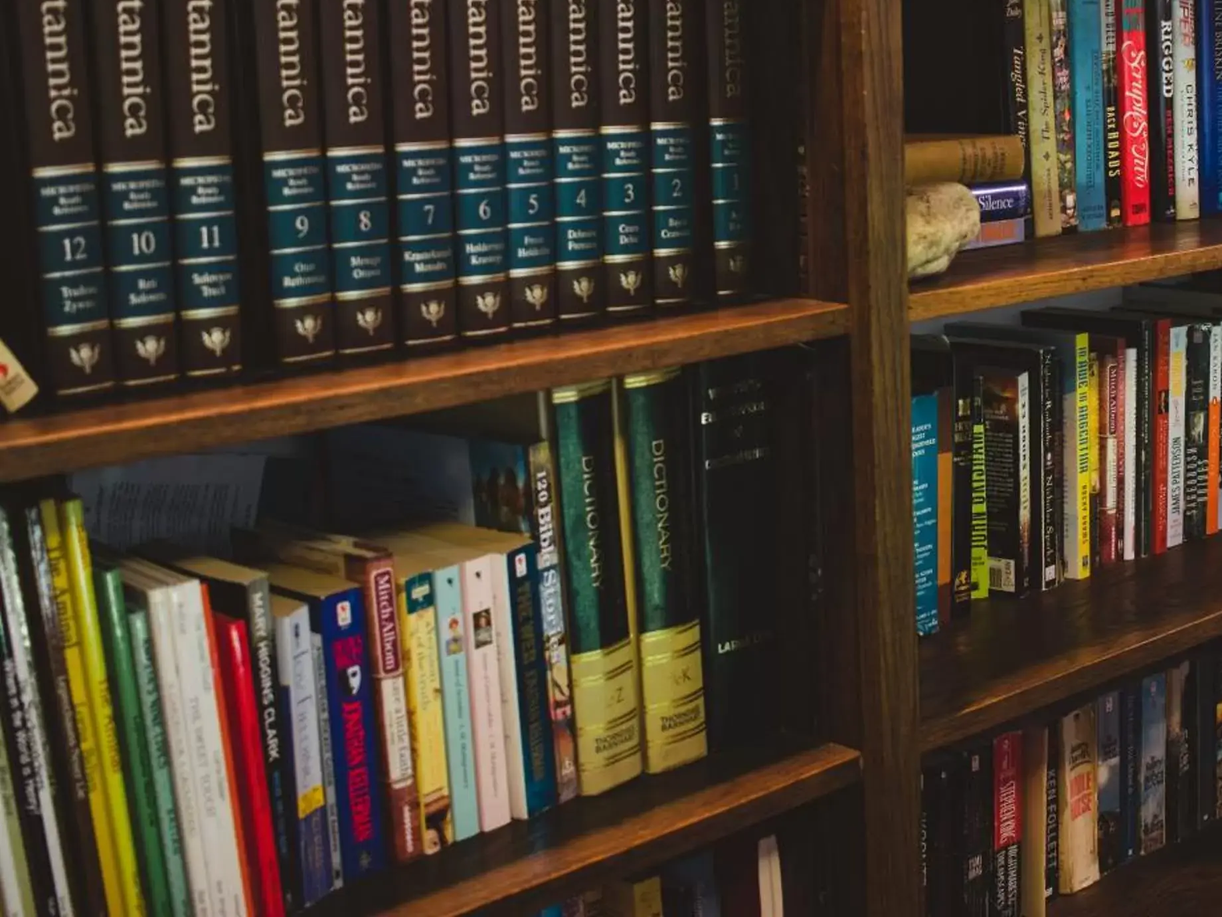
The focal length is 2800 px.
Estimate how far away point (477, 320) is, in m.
1.77
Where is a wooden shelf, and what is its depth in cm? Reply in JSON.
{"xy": [1150, 254], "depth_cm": 209.0}
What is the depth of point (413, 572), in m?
1.76
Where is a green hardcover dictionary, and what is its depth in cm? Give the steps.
Position in the image: (594, 589)
Endpoints: (582, 385), (610, 788)
Size in the image = sqrt((610 - 582)**2 + (788 - 385)**2) = 404 px
Real size ~ 26.6 cm
Distance = focal length * real size / size in the image = 2800 * 26.6 / 404 = 184.4 cm
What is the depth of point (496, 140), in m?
1.78
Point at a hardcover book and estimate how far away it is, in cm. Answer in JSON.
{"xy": [132, 119], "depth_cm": 162.8}
